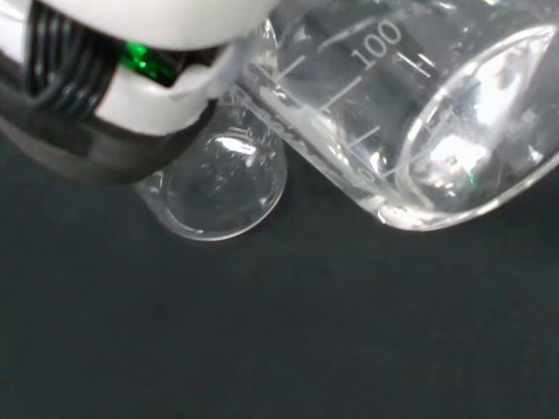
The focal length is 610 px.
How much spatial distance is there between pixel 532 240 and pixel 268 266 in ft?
0.344

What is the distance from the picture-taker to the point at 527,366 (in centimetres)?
21.9

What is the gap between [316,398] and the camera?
22.5cm

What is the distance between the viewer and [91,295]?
0.850ft

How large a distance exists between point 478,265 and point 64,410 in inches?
6.72

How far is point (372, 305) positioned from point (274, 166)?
7.8cm

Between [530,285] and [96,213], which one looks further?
[96,213]

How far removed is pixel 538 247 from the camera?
9.41 inches

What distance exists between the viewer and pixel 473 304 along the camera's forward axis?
233mm

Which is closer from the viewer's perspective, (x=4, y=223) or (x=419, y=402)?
(x=419, y=402)

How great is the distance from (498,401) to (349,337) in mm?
56

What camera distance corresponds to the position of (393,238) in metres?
0.250

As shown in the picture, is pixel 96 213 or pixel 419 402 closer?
pixel 419 402

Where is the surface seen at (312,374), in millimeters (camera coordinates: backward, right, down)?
(-229, 12, 62)

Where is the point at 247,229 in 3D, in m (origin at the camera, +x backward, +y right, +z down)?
(-0.262, -0.014, 0.009)

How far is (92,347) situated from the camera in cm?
24.8

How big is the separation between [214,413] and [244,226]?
78 mm

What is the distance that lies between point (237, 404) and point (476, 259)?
108 mm

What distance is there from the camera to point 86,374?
0.795 ft

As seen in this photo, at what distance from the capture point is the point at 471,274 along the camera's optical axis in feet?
0.781

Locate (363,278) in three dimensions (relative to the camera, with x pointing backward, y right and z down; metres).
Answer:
(-0.244, 0.034, 0.028)
